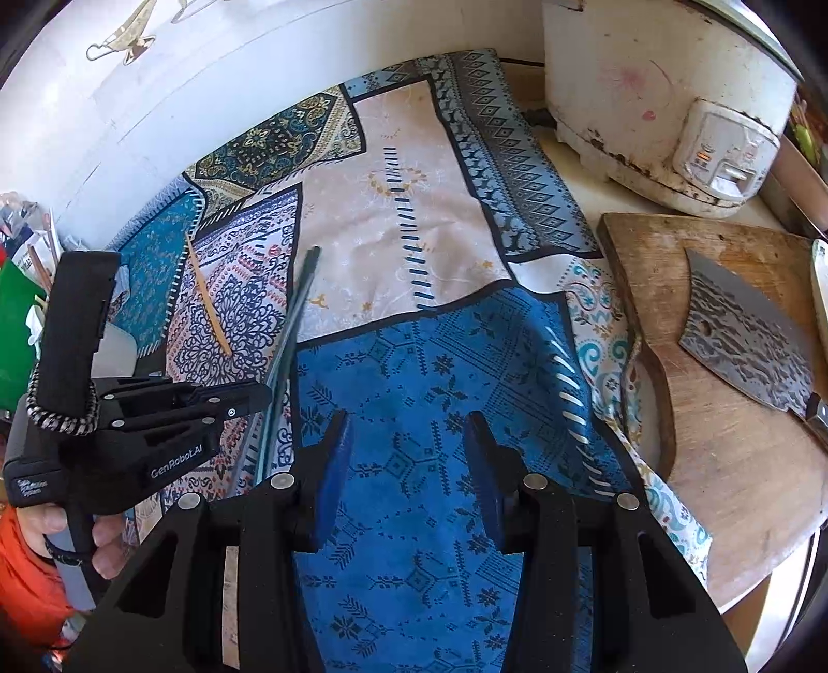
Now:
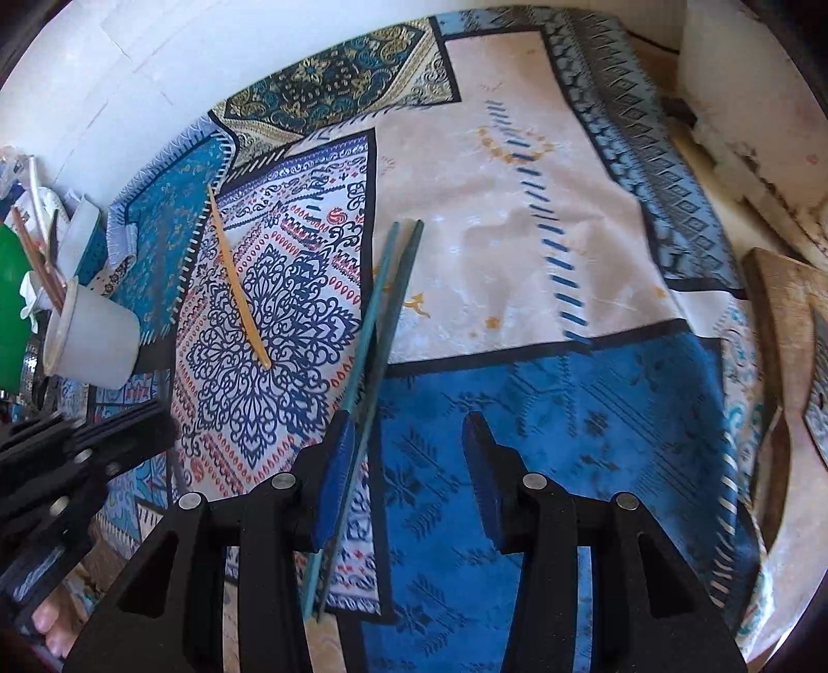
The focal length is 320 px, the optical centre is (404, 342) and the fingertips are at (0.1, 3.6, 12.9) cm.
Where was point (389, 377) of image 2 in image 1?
[302, 349]
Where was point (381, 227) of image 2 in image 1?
[301, 254]
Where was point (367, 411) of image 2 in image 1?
[286, 372]
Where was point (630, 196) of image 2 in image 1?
[476, 201]
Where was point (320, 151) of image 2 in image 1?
[265, 203]
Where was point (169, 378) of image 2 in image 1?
[161, 377]
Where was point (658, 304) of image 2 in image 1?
[484, 273]
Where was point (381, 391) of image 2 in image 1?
[296, 358]
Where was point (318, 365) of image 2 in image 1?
[260, 348]
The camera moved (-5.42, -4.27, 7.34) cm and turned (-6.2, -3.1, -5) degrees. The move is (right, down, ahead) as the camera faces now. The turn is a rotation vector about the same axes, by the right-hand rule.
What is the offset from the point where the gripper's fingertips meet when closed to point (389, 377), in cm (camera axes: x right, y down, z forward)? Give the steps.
Same point in image 1: (302, 349)
Lens distortion: small
With the camera's turn undone = (302, 349) rotated by (6.2, 3.1, 5) degrees = (322, 306)
Shift in y = 306 - 377 = -71 px
Pixels from centre = 306 - 342 = -36 px
Depth = (focal length * move down - pixels from centre * move ahead) / shift = (320 * (-4.27) - (-36) * 7.34) / (-71) = (-1366.4 - (-264.24)) / (-71) = -1102.16 / (-71) = 15.5 cm
Right of the camera = (x - centre x) * depth / focal length = (389 - 404) * 15.5 / 320 = -0.7 cm
Down from the camera = (y - centre y) * depth / focal length = (377 - 342) * 15.5 / 320 = 1.7 cm
From the fingertips = (right, down, depth) - fingertips = (-0.7, 1.7, 15.5) - (0.1, 3.6, 12.9) = (-0.8, -1.9, 2.6) cm
Between the fingers? no
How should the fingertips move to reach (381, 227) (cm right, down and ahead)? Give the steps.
Same point in image 1: (301, 254)
Lens distortion: too large to triangulate
Depth ≈ 18.2 cm
Right of the camera ≈ -1.4 cm
Down from the camera ≈ -6.8 cm
From the fingertips = (right, down, depth) - fingertips = (-1.4, -6.8, 18.2) - (0.1, 3.6, 12.9) = (-1.5, -10.4, 5.3) cm
Between the fingers? no
